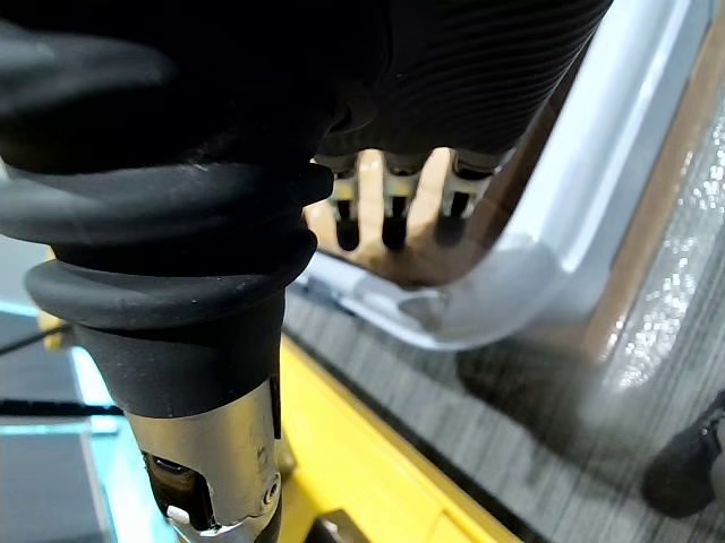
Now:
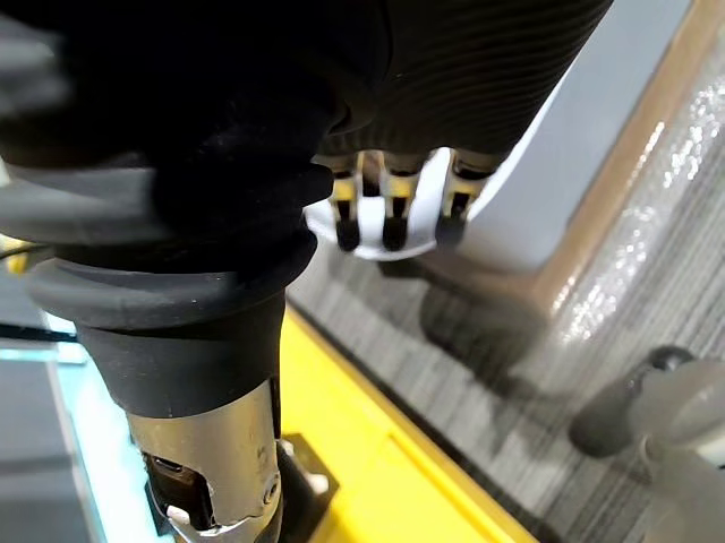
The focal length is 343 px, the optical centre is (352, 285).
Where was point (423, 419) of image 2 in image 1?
[471, 482]
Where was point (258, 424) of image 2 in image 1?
on the gripper
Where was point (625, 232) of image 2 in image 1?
[668, 265]
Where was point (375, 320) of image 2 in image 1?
[409, 373]
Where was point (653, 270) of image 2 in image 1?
[705, 303]
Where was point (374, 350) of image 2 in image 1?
[410, 405]
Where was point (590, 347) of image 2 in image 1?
[651, 392]
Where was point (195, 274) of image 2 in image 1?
on the gripper
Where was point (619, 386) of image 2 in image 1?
[690, 435]
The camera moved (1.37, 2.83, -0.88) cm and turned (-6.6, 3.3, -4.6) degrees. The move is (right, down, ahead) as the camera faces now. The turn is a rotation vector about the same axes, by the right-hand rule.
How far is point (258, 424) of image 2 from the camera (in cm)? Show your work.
Match in image 1: it moves with the camera, so can't triangulate
Depth by eye ≈ 8.5 cm
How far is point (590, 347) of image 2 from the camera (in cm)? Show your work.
Match in image 1: (651, 392)
Lens distortion: small
Without the rotation = (651, 392) rotated by (6.6, -3.3, 4.6) degrees = (602, 367)
Disparity in y = 367 - 347 = 20 px
Pixels from centre = 367 - 285 = 82 px
Depth = (focal length · move down - pixels from centre · move ahead) / disparity = (343 · 2.83 - 82 · (-0.88)) / 20 = (970.69 - (-72.16)) / 20 = 1042.85 / 20 = 52.1 cm
